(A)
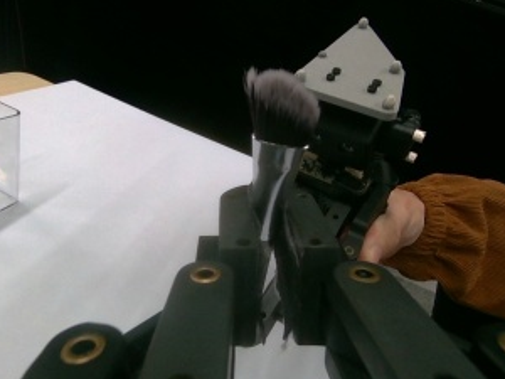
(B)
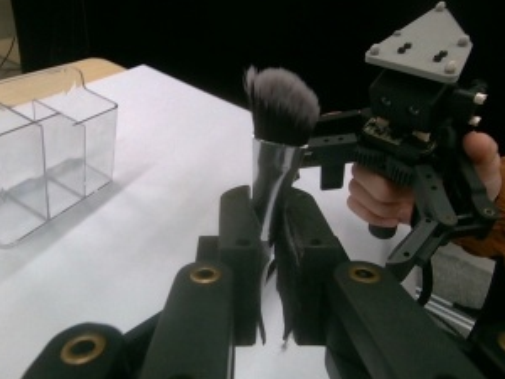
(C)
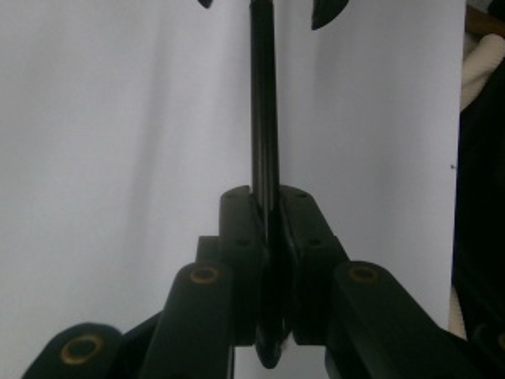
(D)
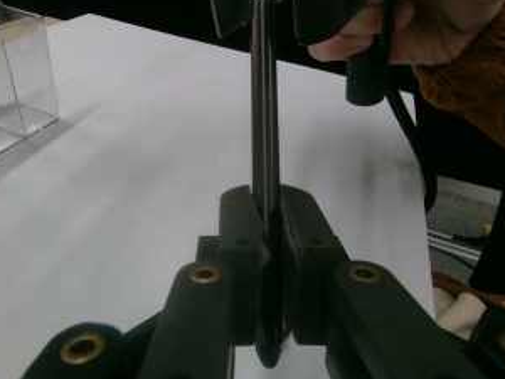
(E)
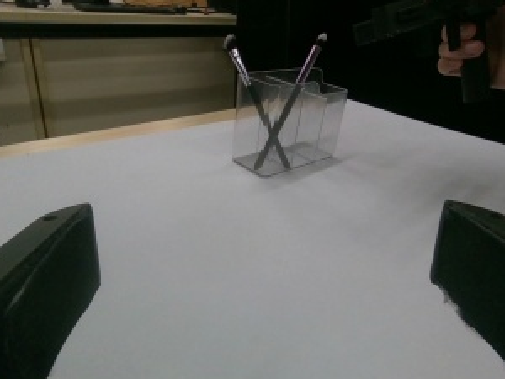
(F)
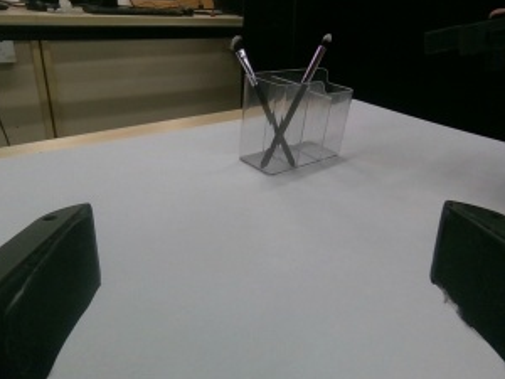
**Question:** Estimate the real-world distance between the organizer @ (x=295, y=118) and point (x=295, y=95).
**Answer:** 2.6 cm.

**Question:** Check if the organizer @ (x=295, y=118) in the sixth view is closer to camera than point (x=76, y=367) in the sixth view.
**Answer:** No.

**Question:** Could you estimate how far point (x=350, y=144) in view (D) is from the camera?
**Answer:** 37.2 cm.

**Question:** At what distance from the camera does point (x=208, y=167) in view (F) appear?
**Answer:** 41.5 cm.

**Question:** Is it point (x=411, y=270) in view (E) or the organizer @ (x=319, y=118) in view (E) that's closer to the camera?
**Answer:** Point (x=411, y=270) in view (E).

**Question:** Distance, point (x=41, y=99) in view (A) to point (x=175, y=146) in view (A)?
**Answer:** 19.5 cm.

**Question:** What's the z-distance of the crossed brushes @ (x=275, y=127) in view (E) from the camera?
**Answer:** 38.1 cm.

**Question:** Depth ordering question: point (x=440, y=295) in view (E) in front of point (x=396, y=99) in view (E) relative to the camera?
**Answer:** Yes.

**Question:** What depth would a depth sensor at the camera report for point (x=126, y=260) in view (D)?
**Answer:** 21.0 cm.

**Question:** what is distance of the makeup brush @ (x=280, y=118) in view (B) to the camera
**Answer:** 7.4 cm.

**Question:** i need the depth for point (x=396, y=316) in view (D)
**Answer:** 6.1 cm.

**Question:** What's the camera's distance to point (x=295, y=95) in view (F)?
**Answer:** 38.1 cm.

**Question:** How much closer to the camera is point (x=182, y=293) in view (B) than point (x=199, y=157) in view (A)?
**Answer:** 43.4 cm.

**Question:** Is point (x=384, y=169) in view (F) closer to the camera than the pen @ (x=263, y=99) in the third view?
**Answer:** No.

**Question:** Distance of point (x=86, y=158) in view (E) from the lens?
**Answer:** 39.9 cm.

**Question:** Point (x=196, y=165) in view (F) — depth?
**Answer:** 41.8 cm.

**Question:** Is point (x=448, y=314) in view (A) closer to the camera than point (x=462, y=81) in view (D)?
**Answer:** No.

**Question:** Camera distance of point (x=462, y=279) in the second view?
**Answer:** 144.8 cm.

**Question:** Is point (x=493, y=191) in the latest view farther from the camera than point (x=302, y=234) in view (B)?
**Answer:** Yes.

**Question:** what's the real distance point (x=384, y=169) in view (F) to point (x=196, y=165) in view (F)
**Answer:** 23.0 cm.

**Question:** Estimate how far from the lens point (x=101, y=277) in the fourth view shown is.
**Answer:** 19.8 cm.

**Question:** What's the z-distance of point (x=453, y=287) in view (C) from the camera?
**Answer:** 25.5 cm.

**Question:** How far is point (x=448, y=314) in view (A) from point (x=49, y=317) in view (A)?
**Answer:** 41.7 cm.

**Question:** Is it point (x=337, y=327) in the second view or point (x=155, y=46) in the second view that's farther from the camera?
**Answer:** Point (x=155, y=46) in the second view.

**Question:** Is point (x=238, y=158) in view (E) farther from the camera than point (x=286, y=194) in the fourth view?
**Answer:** Yes.

